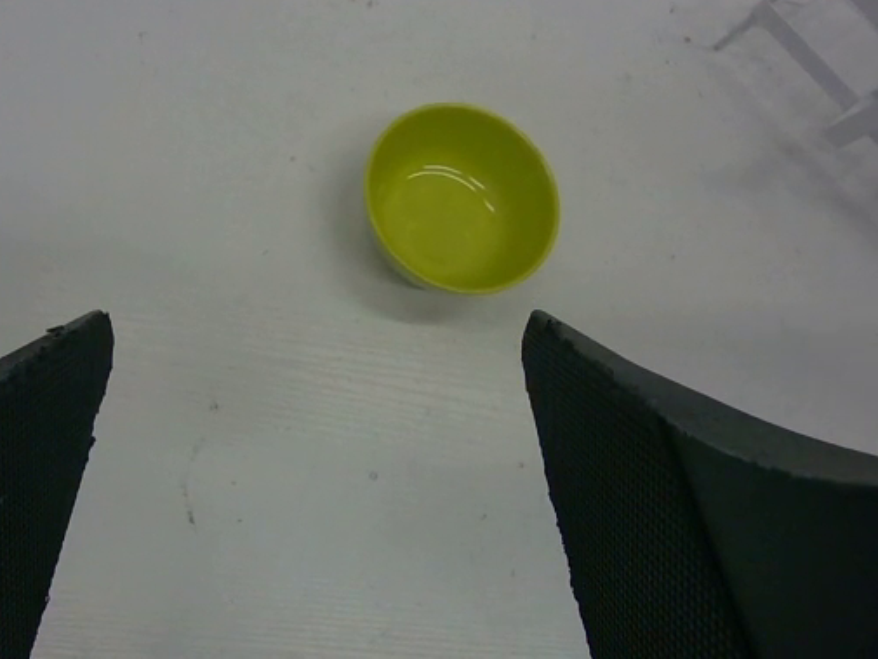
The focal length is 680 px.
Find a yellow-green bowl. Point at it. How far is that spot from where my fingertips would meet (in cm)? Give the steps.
Where the fingertips would meet: at (309, 359), depth ≈ 14.8 cm
Yellow-green bowl: at (461, 188), depth ≈ 41.8 cm
Ahead = object depth − fingertip depth = 41.8 − 14.8 = 27.0 cm
Right of the fingertips ≈ 7.9 cm
Down from the fingertips ≈ -6.1 cm
Straight-line distance = √(ahead² + right² + down²) = √(27.0² + 7.9² + (-6.1)²) = 28.8 cm
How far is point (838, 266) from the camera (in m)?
0.47
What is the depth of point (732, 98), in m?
0.50
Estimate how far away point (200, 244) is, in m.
0.39
